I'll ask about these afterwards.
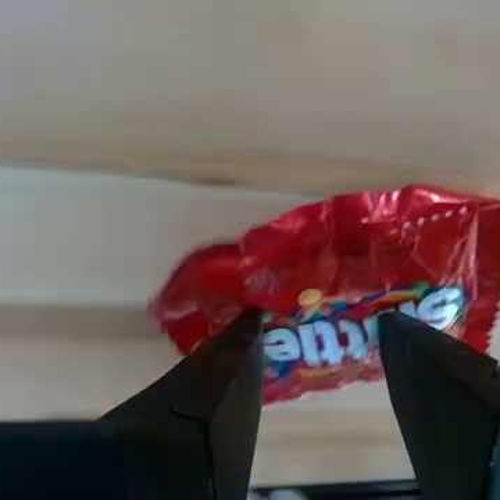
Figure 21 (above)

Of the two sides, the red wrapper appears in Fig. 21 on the right.
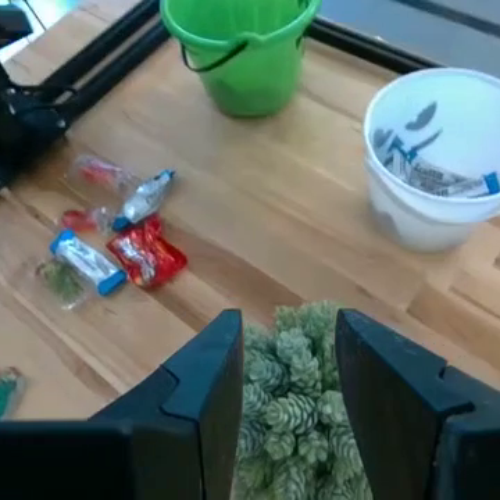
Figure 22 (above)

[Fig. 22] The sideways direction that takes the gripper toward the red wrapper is left.
